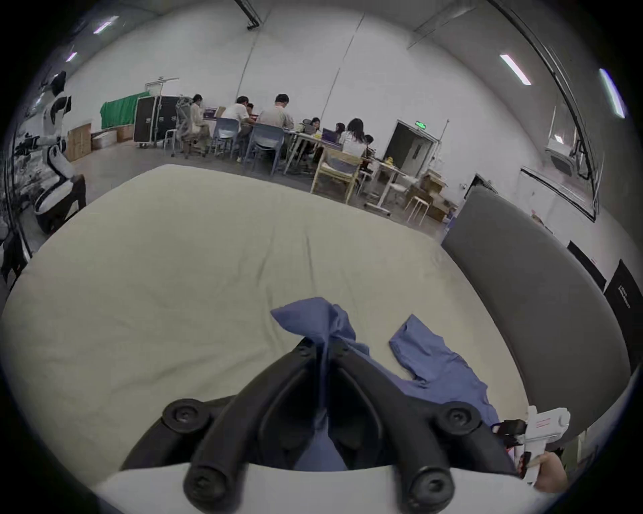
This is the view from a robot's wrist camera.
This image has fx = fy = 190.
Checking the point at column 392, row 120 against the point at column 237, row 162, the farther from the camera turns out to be the point at column 392, row 120.
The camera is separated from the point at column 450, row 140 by 4.55 m.
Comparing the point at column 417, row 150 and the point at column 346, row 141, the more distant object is the point at column 417, row 150.
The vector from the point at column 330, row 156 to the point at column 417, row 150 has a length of 4.96 m.
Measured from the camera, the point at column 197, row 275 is 0.40 m away.
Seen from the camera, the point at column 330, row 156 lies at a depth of 2.41 m.
